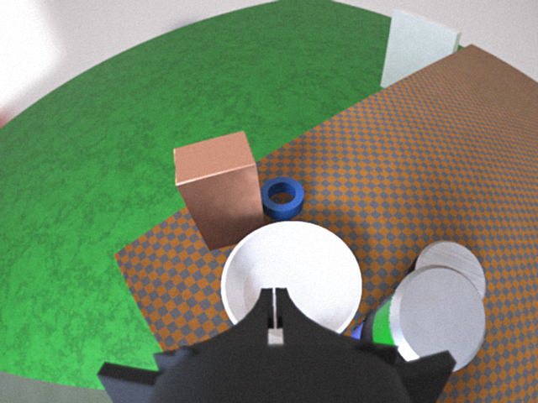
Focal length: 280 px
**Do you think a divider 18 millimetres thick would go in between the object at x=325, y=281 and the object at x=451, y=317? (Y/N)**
N.

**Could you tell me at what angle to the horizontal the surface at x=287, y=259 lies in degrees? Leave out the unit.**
0

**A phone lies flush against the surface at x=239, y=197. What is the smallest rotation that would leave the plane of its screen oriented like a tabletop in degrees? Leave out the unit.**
90

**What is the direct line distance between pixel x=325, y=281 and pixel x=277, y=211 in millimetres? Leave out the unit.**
91

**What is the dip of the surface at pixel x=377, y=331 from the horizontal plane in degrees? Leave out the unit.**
90

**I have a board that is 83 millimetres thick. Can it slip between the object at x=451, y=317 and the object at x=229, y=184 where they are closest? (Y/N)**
Y.

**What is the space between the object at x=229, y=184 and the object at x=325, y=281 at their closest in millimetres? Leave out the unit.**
11

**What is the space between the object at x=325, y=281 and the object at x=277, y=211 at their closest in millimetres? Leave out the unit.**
29

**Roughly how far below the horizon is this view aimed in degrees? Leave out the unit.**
53

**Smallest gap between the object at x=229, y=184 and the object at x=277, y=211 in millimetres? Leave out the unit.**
5

